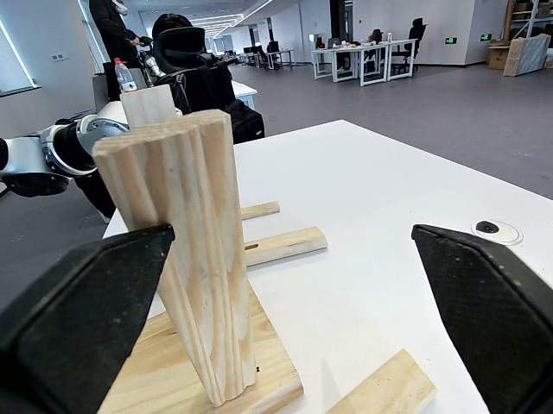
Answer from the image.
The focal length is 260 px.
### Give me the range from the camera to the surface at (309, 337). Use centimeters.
26.6

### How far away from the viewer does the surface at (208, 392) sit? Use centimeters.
17.7

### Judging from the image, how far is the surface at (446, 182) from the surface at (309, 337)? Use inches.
15.0

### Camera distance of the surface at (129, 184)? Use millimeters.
88

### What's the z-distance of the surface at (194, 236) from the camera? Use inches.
4.5

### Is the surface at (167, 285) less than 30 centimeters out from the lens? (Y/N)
Y

